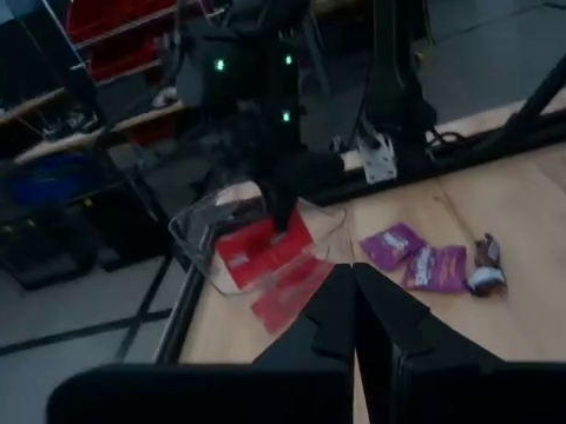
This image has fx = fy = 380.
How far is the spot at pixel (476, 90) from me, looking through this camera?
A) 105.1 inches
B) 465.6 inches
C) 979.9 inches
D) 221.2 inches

A)

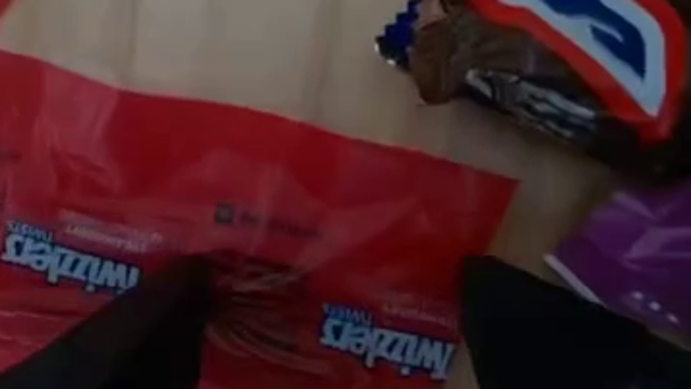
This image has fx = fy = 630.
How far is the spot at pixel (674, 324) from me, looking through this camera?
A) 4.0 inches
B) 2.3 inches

A)

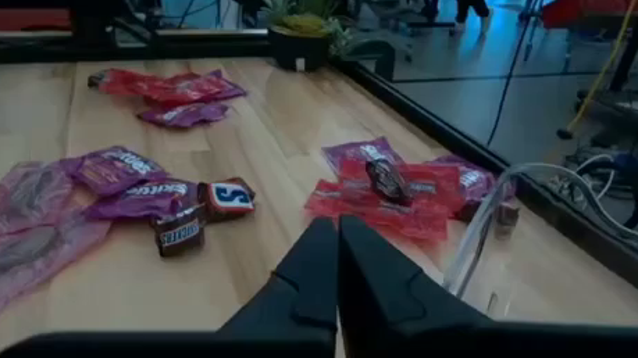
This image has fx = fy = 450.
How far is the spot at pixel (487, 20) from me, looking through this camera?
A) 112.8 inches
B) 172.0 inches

B)

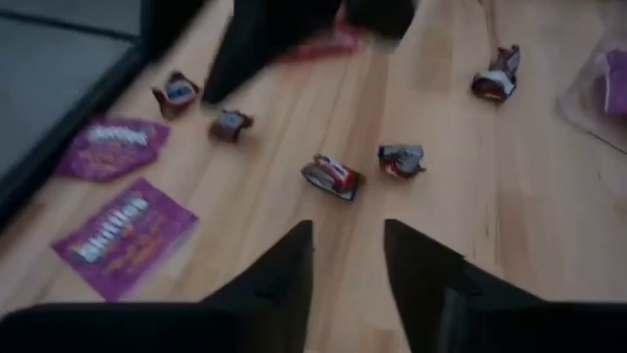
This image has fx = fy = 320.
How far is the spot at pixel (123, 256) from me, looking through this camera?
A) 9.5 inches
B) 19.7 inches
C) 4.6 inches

A)

